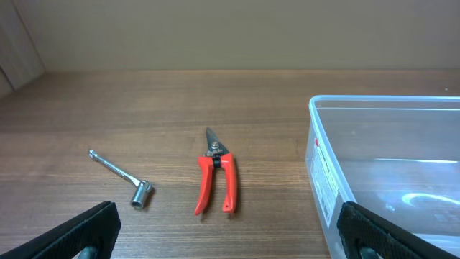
Would you need to slide right to line up with the container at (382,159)? Reply YES or NO. YES
Estimate the camera's range to the container. 335 millimeters
lateral offset of the red pliers from the gripper fingers? left 19 millimeters
